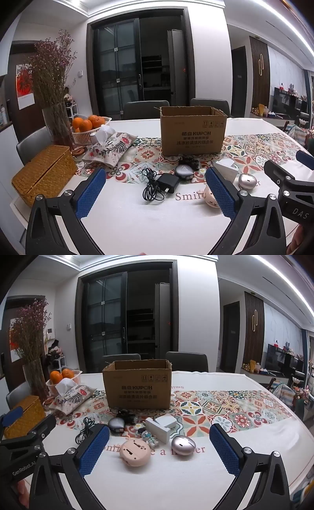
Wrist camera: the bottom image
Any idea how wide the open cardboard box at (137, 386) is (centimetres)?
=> 22.5 cm.
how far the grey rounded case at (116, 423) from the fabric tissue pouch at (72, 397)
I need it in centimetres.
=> 25.3 cm.
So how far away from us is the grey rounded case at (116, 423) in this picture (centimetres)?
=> 32.4 cm.
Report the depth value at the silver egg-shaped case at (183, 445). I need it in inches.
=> 10.1 in.
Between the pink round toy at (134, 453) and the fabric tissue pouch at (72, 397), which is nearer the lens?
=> The pink round toy.
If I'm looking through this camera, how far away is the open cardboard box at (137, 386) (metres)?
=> 0.380 m.
